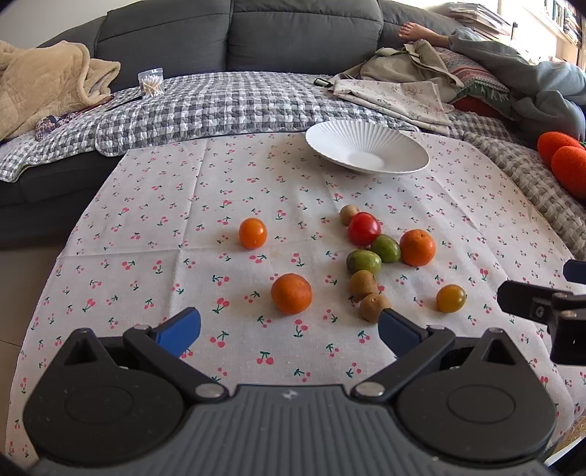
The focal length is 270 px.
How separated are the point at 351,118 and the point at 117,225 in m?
0.49

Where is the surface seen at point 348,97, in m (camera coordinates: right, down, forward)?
(0.137, -0.341, 0.552)

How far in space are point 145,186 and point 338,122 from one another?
14.61 inches

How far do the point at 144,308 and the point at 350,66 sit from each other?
3.297ft

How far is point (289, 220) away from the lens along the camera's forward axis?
1.094ft

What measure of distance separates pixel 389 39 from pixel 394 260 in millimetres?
1046

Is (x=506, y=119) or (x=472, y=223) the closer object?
(x=472, y=223)

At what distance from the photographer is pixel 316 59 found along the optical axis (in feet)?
2.69

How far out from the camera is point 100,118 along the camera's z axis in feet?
1.66

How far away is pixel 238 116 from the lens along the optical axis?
0.51 meters

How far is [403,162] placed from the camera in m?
0.42

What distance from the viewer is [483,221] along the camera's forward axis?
0.34 meters

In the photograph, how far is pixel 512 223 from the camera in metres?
0.34

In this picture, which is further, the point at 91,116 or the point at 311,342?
the point at 91,116

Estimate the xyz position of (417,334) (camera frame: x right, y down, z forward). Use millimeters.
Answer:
(51, 35, 95)

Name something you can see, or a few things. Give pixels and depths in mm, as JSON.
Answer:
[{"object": "cherry-print cloth", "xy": [154, 227], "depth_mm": 318}, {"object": "red tomato", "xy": [363, 228], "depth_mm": 292}, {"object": "grey checked blanket", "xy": [227, 106], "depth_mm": 509}, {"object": "orange", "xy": [292, 294], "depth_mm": 227}, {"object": "empty white ribbed bowl", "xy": [366, 152], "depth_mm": 470}, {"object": "yellow tomato", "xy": [450, 298], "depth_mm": 229}]

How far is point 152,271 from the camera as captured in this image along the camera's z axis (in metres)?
0.27

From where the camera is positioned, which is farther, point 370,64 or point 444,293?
point 370,64
